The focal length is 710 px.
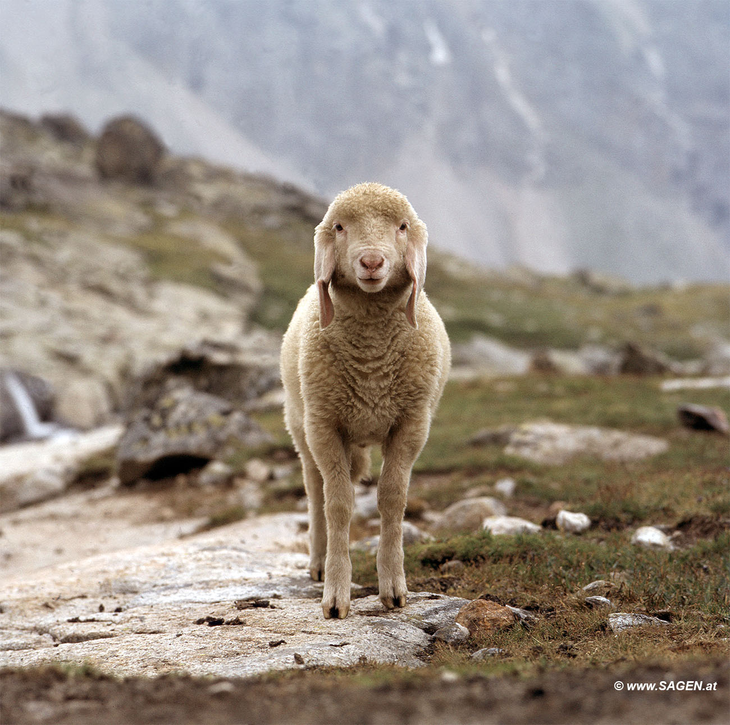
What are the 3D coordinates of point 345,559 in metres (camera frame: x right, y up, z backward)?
(-0.17, -1.72, -6.19)

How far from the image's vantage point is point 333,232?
240 inches

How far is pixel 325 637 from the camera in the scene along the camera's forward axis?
5.29 meters

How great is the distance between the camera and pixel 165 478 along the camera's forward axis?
16.0 m

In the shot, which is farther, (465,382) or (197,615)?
(465,382)

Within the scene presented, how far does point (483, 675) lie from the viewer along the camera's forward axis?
375cm

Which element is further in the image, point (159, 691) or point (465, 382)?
point (465, 382)

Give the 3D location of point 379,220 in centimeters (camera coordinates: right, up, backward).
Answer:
(12, 119, -591)

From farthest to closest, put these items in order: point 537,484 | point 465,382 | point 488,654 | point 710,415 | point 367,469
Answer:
point 465,382
point 710,415
point 537,484
point 367,469
point 488,654

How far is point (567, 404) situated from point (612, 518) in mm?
11787

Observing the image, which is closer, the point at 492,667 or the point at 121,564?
the point at 492,667

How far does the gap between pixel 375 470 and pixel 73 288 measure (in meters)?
47.5

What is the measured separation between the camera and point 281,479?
572 inches

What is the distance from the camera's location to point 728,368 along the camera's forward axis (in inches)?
1383

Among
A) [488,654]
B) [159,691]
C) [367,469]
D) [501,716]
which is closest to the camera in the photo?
[501,716]

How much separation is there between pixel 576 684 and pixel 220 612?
12.1 ft

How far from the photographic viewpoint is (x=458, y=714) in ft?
10.0

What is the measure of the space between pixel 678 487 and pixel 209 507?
8.23 metres

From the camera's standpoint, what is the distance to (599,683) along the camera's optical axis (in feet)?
11.1

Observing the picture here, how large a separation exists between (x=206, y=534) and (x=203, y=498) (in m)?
3.66

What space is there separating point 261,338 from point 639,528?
133 ft

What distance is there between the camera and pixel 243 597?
22.2ft

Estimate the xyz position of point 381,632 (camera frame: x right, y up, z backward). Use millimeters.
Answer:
(124, -2089, -5465)
